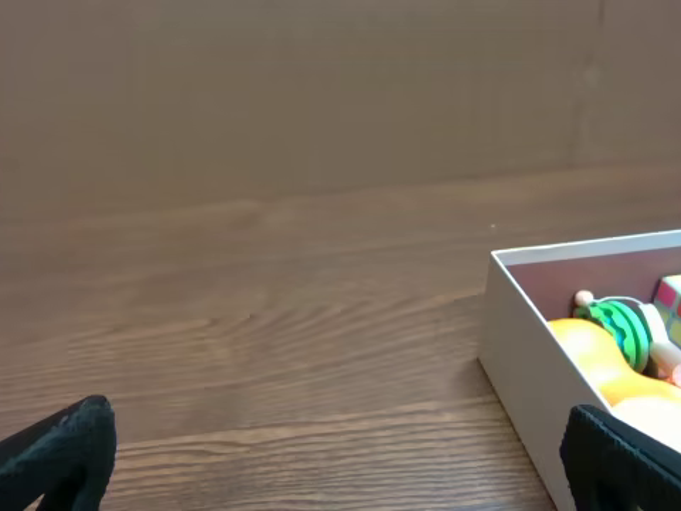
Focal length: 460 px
The image puts the container at (518, 348) at a depth of 27.2 centimetres.
The estimated depth of the spot at (136, 345) from the camera is 37.3 centimetres.
The straight-line distance between the spot at (172, 449) and the container at (518, 348) is 22.2 centimetres.
The distance of the spot at (63, 454) from the spot at (505, 46) is about 59.3 centimetres.
